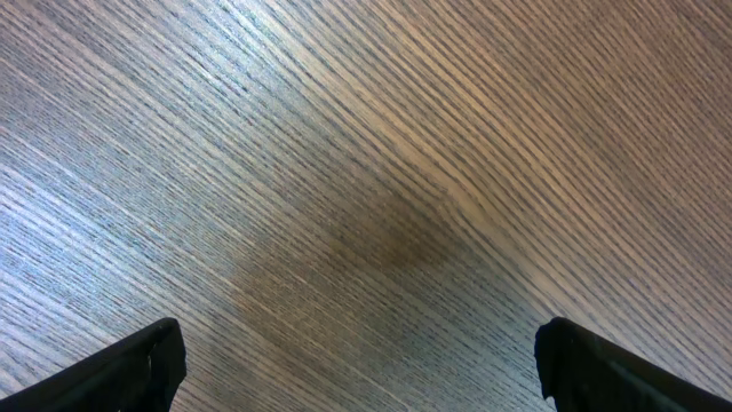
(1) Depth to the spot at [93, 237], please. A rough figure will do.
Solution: The depth is 11 centimeters.
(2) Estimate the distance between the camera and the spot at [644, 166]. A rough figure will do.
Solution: That's 13 centimeters.
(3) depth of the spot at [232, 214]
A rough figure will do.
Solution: The depth is 12 centimeters.
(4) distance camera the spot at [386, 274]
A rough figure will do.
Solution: The spot at [386, 274] sits about 12 centimeters away.
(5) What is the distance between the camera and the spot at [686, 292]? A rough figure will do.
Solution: It's about 13 centimeters away.
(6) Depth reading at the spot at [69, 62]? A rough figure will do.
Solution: Its depth is about 11 centimeters.
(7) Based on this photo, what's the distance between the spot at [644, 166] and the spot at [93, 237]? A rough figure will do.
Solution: approx 18 centimeters
